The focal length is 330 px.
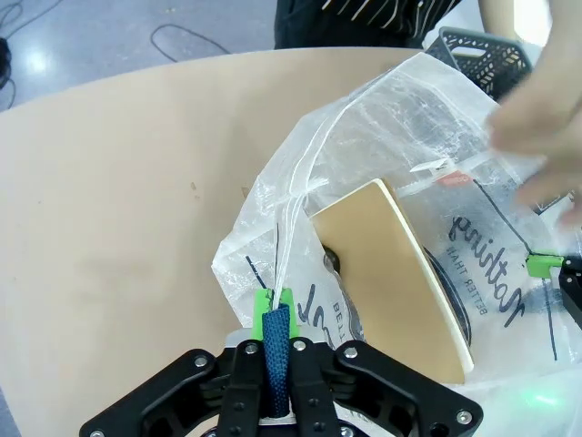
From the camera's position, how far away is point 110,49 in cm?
125.6

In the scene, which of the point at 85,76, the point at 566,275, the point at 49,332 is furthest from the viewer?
the point at 85,76

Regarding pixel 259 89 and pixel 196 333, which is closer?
pixel 196 333

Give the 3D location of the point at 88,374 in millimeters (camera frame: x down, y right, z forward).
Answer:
(155, -233, 293)

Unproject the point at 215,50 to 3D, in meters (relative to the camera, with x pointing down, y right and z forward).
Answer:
(-0.887, -0.397, 1.380)

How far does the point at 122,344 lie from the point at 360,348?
0.997ft

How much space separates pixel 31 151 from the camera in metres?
0.306

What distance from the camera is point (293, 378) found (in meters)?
0.094

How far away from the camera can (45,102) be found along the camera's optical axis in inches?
12.43

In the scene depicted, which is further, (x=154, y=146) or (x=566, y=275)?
(x=154, y=146)

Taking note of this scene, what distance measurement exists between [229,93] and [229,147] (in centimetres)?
7.8

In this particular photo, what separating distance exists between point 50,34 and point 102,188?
1.759m

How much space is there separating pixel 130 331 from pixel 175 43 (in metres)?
1.514

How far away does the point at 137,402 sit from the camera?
7.9 centimetres

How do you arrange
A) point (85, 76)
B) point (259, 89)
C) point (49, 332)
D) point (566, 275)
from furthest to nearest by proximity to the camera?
point (85, 76) > point (259, 89) > point (49, 332) > point (566, 275)

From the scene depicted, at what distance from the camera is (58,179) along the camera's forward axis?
1.031ft

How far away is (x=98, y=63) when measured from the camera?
1234 mm

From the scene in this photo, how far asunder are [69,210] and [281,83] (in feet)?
1.023

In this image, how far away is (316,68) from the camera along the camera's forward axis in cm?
42.7

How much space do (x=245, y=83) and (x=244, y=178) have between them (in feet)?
0.439

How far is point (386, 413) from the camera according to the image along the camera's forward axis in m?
0.093

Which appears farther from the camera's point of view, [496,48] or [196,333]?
[496,48]

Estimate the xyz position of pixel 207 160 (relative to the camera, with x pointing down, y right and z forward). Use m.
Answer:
(-0.087, -0.105, 0.367)
